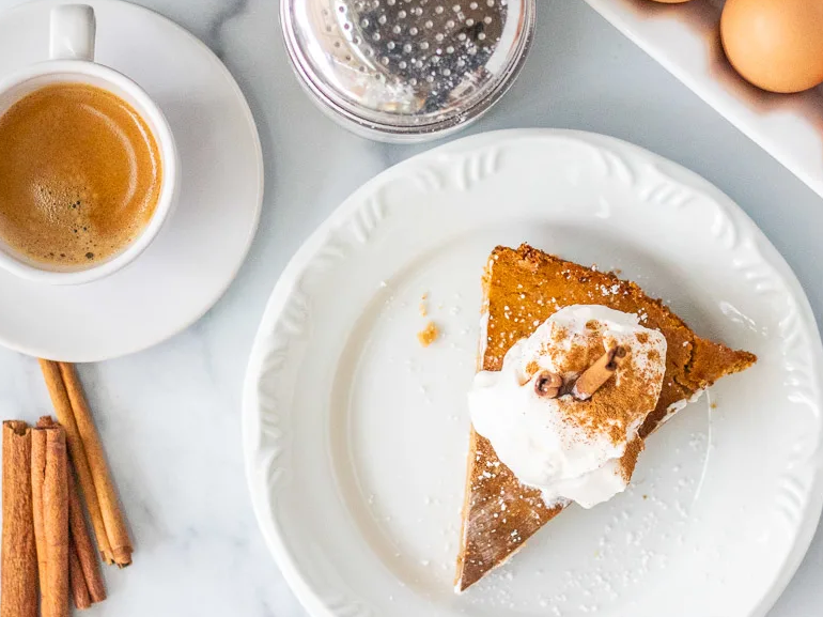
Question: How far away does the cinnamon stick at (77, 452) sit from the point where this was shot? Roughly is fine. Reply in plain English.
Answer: From where the picture was taken, the cinnamon stick at (77, 452) is about 18 inches away.

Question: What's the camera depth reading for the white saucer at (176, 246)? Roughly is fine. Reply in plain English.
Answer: The white saucer at (176, 246) appears at a camera distance of 18 inches.

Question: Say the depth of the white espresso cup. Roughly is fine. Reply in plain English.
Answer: Looking through the camera, the white espresso cup is about 16 inches away.

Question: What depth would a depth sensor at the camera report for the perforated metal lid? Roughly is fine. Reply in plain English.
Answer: From where the picture was taken, the perforated metal lid is about 17 inches away.

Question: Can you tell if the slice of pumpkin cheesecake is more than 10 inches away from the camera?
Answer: yes

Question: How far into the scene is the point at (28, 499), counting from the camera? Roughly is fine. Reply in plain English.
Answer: From where the picture was taken, the point at (28, 499) is about 18 inches away.

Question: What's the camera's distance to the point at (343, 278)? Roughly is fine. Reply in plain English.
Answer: The depth of the point at (343, 278) is 18 inches.

